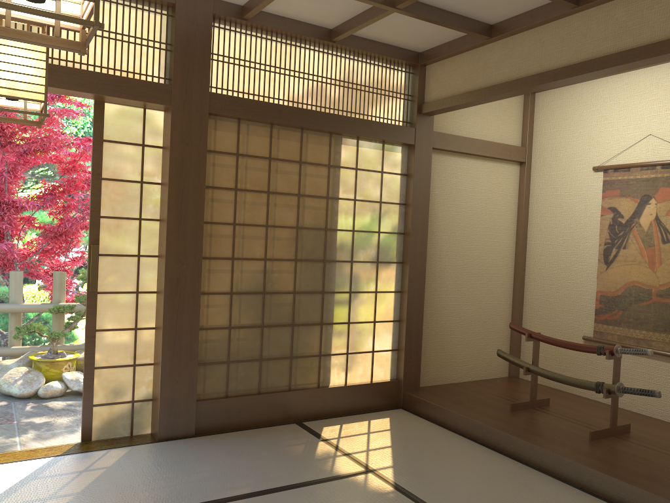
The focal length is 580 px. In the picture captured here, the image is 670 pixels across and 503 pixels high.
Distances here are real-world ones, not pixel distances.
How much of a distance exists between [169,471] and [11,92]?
227cm

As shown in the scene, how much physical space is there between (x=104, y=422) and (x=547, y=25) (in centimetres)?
395

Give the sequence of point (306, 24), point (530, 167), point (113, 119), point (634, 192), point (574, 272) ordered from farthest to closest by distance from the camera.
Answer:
1. point (530, 167)
2. point (574, 272)
3. point (634, 192)
4. point (306, 24)
5. point (113, 119)

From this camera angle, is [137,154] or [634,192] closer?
[137,154]

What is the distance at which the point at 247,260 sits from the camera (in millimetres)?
4245

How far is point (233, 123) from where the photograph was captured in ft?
13.6

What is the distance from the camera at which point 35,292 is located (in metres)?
9.20

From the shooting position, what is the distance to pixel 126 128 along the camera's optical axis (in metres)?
3.87

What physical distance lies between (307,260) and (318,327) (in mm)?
539

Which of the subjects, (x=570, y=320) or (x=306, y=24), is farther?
(x=570, y=320)

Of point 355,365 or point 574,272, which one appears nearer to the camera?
point 355,365

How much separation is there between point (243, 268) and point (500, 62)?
2.38 m

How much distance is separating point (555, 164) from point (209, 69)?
3.27 meters

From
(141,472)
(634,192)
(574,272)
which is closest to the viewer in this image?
(141,472)

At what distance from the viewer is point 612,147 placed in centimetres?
489

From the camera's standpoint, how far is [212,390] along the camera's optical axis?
4.15 meters

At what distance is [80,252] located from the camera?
7.36 metres

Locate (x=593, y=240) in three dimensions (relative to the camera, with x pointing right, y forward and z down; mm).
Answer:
(2237, 5015, -93)

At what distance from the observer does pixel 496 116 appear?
5.45 metres

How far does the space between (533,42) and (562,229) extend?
1.97 meters

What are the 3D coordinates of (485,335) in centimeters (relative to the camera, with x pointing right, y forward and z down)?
(142, 550, 80)

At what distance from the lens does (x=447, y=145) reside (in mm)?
5065

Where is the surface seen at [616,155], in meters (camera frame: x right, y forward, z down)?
(2.35, 4.84, -0.80)
